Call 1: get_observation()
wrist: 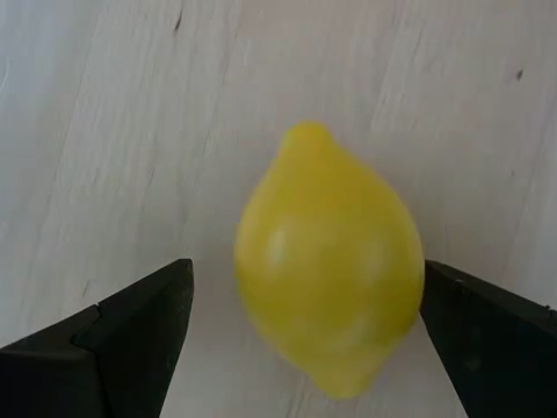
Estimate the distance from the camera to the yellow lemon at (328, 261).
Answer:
0.08 m
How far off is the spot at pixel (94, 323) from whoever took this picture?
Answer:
0.06 m
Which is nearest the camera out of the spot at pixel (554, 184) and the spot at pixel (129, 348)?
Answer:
The spot at pixel (129, 348)
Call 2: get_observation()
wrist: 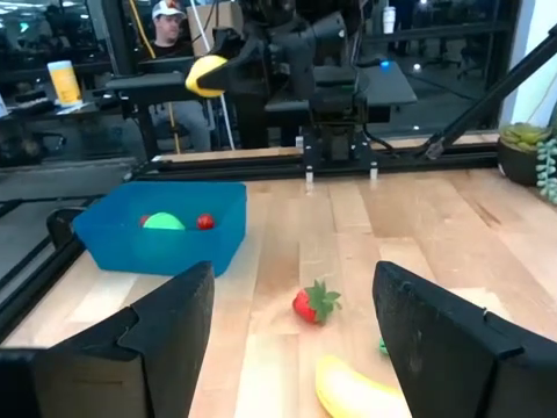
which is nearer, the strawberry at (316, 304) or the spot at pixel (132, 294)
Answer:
The strawberry at (316, 304)
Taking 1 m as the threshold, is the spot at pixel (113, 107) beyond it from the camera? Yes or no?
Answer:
Yes
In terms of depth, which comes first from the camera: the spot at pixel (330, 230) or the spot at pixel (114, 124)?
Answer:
The spot at pixel (330, 230)
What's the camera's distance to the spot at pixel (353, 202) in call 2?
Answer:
0.56 m
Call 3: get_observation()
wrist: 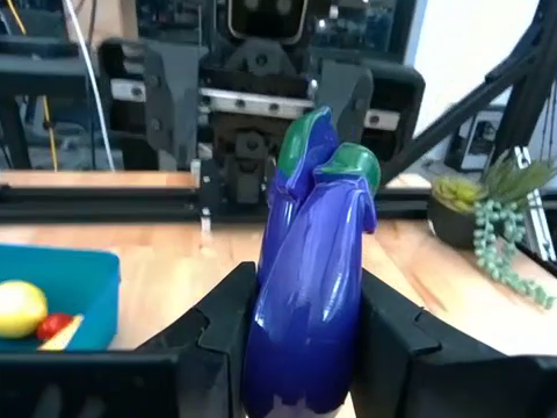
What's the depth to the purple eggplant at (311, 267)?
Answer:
0.08 m
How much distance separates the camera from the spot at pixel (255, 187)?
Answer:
0.48 m
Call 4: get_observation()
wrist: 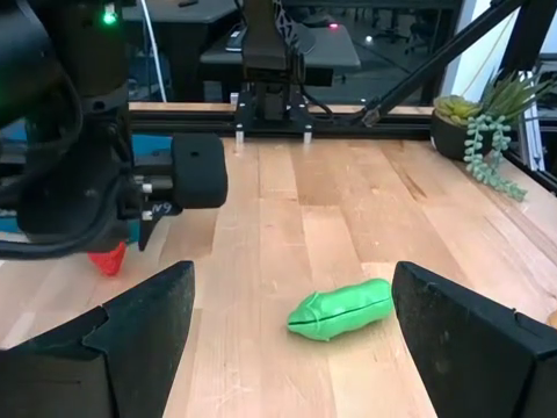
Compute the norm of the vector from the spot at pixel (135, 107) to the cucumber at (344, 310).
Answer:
0.57 m
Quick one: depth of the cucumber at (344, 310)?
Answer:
0.27 m
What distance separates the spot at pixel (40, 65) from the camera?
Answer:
0.15 m
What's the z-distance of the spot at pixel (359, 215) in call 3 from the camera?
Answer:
0.08 m
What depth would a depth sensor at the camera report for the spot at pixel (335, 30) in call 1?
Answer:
0.11 m
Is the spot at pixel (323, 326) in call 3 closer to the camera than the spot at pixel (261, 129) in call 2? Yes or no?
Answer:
Yes
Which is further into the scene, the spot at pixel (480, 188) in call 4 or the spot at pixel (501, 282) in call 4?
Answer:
The spot at pixel (480, 188) in call 4
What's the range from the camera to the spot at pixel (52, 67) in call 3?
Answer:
0.68 m
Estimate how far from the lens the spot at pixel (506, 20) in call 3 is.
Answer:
2.85 m
